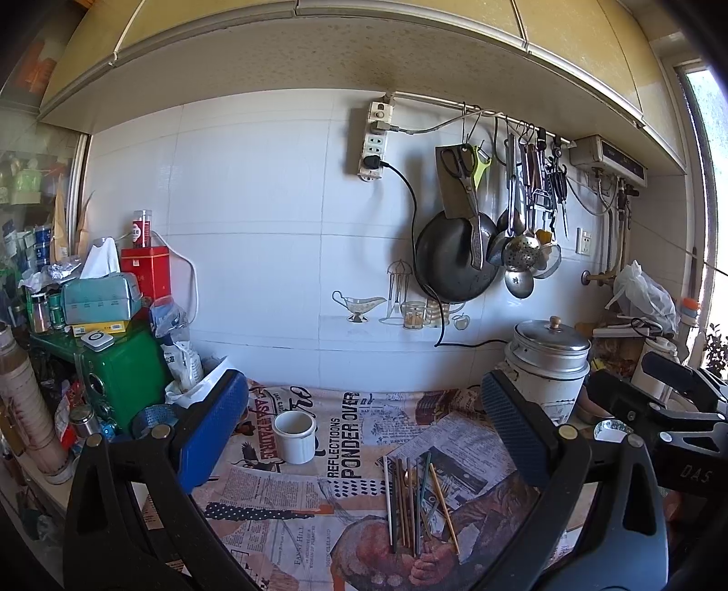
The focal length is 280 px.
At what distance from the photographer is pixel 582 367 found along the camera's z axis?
52.5 cm

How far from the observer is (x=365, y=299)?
694 mm

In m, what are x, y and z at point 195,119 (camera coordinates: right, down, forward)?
(-0.460, -0.472, 0.548)

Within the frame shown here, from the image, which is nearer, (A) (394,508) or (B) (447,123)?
(A) (394,508)

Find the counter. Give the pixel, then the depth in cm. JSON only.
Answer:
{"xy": [346, 428], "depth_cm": 64.9}

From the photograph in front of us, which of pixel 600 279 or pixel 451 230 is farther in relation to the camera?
pixel 600 279

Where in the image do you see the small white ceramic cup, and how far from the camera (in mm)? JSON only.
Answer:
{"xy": [295, 437], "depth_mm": 481}

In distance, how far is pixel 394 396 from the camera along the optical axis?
728 mm

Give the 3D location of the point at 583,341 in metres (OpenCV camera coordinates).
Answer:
(0.555, 0.123, 0.543)

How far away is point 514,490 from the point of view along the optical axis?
0.412m

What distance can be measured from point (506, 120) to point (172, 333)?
93.8 centimetres

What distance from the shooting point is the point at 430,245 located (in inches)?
23.97

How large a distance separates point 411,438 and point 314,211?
0.598 metres

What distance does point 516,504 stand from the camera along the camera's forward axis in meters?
0.376

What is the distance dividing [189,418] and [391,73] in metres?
0.679

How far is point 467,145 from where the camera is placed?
547 millimetres

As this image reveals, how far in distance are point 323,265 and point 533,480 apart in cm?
63.7

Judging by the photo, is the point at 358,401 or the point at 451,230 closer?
the point at 451,230

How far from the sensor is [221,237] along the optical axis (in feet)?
2.063
